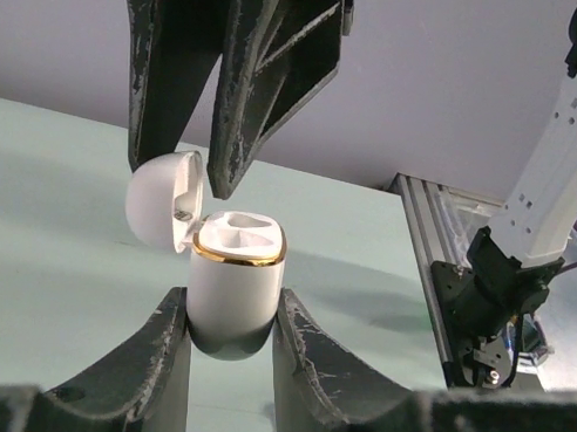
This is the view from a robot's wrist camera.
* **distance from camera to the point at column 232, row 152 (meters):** 0.14
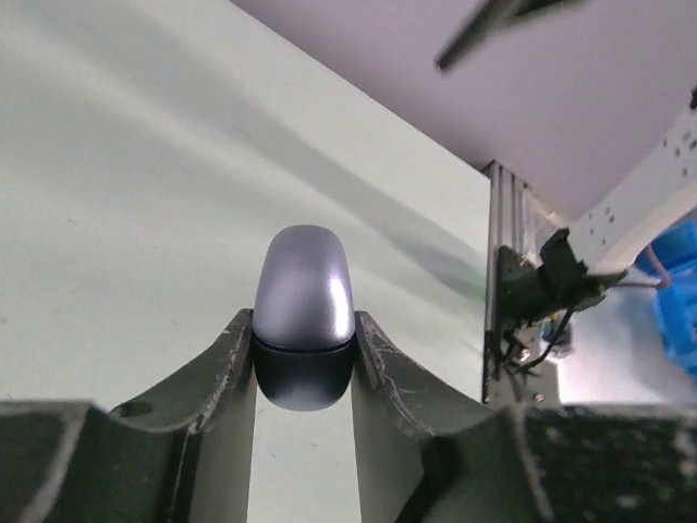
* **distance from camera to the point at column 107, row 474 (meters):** 0.04
